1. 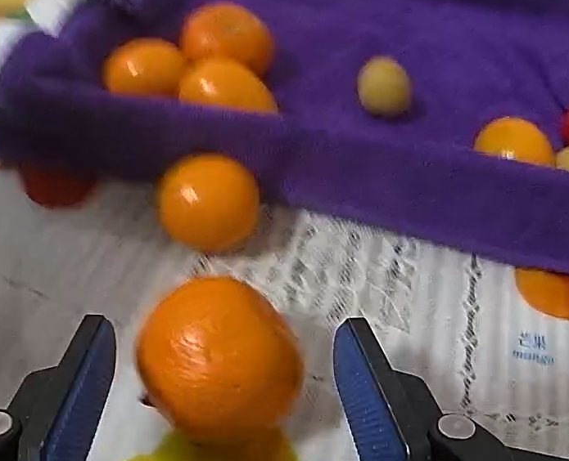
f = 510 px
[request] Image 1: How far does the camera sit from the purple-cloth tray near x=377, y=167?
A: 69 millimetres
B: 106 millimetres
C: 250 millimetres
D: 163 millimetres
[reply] D
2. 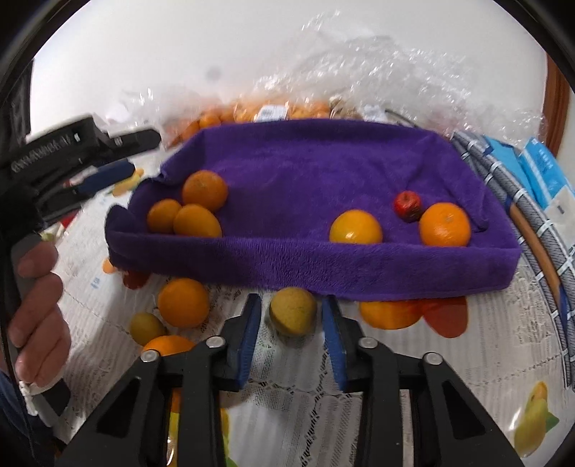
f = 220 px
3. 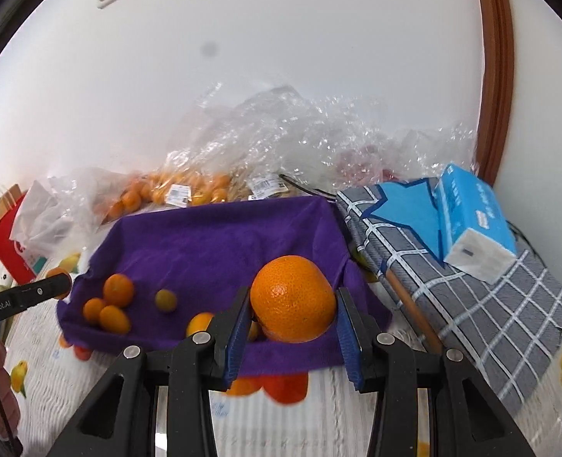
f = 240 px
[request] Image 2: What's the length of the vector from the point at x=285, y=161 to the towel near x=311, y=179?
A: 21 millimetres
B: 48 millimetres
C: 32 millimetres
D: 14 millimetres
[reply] B
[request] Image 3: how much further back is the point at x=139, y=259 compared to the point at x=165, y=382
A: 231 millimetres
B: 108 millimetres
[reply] A
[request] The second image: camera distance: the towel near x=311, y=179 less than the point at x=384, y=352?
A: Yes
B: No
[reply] B
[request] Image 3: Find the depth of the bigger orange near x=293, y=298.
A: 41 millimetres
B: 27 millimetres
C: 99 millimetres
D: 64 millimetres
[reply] C
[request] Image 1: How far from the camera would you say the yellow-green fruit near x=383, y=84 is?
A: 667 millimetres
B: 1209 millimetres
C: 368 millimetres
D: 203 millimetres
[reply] D
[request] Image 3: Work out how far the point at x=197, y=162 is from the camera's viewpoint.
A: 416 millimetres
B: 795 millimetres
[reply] A
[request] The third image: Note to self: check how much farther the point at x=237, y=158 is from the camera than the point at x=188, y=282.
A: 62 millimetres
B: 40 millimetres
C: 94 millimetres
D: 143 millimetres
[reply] D
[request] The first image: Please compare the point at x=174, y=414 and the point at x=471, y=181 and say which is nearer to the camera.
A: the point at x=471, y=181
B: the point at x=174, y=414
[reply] B
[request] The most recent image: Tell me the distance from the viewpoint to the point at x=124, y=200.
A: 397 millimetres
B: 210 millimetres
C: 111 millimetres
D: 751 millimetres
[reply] A
